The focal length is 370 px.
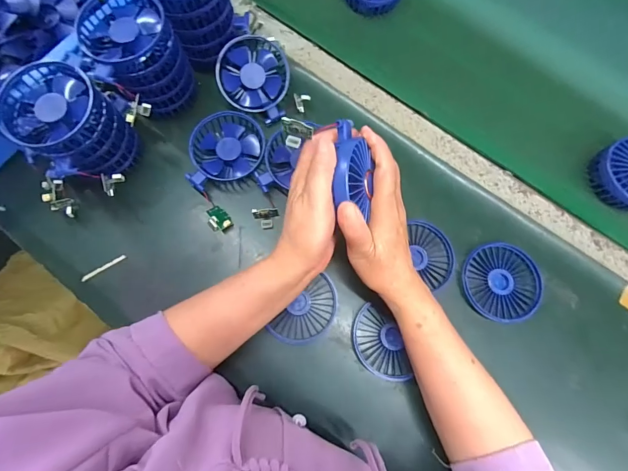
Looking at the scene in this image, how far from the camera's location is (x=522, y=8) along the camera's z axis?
521 millimetres

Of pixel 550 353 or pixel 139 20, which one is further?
pixel 550 353

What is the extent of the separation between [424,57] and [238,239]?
1.266ft

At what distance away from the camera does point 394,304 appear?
349 mm

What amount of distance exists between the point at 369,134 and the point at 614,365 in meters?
0.377

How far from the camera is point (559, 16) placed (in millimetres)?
517

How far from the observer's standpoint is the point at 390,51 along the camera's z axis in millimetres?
545

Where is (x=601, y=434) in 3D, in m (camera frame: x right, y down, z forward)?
(0.306, 0.211, 0.424)

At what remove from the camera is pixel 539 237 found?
0.438m

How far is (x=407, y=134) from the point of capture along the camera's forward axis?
0.473 meters

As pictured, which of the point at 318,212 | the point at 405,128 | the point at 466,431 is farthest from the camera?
the point at 405,128

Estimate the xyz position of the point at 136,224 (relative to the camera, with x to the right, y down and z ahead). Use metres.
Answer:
(-0.223, -0.015, 0.455)

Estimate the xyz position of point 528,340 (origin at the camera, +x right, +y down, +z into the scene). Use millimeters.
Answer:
(244, 118, 441)

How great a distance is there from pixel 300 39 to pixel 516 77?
0.308 m

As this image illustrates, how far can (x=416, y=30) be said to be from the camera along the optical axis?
54.1 centimetres

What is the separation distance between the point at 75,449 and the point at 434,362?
0.282 metres

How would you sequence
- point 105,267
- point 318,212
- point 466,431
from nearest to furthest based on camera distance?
point 318,212, point 466,431, point 105,267

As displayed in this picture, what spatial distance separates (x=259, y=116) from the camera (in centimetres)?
47.0

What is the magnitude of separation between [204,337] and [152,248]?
0.185 metres

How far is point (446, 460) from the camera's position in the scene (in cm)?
38.0

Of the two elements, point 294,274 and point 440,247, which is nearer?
point 294,274

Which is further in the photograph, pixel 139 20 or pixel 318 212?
pixel 139 20

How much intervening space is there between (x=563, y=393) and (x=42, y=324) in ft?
3.056
